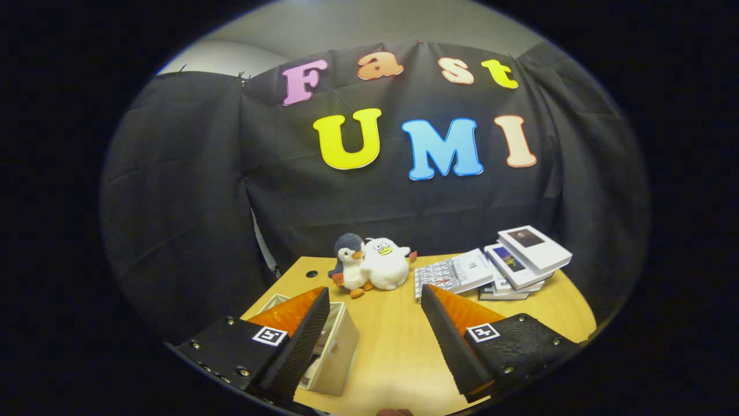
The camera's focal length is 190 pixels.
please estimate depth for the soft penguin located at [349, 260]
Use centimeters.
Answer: 57.4 cm
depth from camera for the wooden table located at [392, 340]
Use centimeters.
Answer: 39.1 cm
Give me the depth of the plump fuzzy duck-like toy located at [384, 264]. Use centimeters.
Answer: 58.2 cm
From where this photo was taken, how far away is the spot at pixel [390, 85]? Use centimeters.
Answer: 67.7 cm
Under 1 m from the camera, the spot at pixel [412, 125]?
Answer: yes
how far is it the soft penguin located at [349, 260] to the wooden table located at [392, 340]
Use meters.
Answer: 0.309 m
